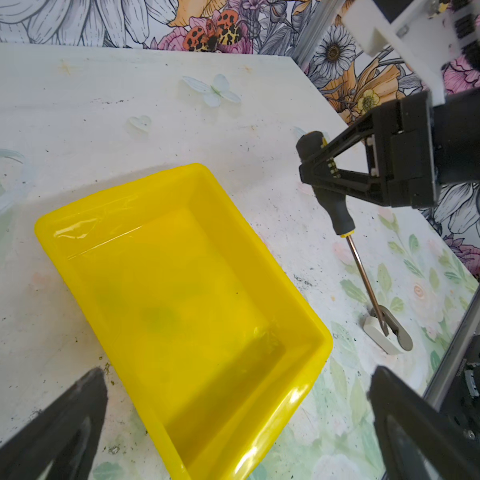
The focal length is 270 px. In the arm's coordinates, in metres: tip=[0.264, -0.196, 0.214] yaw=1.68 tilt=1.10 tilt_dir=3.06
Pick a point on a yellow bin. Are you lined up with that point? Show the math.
Yellow bin: at (216, 342)
Going straight down, the gripper lands at: (158, 415)
Offset right in the picture ≈ 0.051 m
Offset up in the picture ≈ 0.064 m
Picture right, in the arm's axes = (cos(yaw), sin(yaw)) = (cos(1.68), sin(1.68)) = (-0.109, 0.994)
Picture up, in the arm's axes = (-sin(yaw), cos(yaw)) = (-0.994, -0.109)
Move = offset right · picture right + offset up · picture up = 0.051 · (-0.109, 0.994) + 0.064 · (-0.994, -0.109) = (-0.069, 0.044) m
Target = tip + move = (0.264, -0.196) + (-0.069, 0.044) = (0.195, -0.152) m
Distance to move = √((-0.069)² + 0.044²) = 0.082 m
Lined up (within 0.02 m)? 0.082 ≥ 0.02, so no
